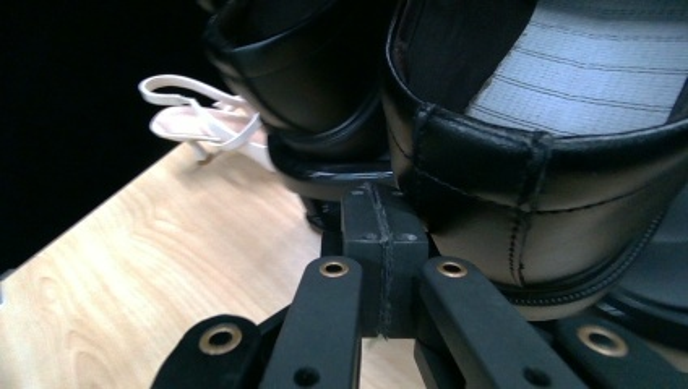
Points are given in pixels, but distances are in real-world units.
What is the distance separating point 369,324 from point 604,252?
5.9 cm

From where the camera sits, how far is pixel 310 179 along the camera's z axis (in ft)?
0.675

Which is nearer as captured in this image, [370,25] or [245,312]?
[370,25]

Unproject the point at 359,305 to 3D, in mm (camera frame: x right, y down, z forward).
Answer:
(3, 20, 63)

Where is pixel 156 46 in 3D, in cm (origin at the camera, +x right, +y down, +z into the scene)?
(-48.1, -38.2, 90.4)

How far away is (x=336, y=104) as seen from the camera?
0.564 feet

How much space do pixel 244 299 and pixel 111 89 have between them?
83.9cm

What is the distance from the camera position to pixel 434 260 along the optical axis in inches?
2.96

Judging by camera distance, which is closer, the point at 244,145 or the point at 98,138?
the point at 244,145

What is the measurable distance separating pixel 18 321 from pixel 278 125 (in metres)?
0.356

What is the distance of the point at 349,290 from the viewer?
0.066 m

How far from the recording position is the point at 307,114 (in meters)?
0.172

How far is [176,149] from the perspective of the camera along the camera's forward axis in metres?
0.463

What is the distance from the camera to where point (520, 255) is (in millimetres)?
83

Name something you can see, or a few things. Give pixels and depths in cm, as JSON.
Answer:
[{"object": "black shoe", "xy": [552, 187], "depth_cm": 6.4}, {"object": "white sandal", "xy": [203, 122], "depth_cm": 36.6}]

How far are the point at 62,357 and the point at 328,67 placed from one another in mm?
336

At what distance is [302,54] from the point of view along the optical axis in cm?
14.5

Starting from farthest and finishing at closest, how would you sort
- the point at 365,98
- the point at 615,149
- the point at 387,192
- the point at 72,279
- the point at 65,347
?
the point at 72,279, the point at 65,347, the point at 365,98, the point at 387,192, the point at 615,149
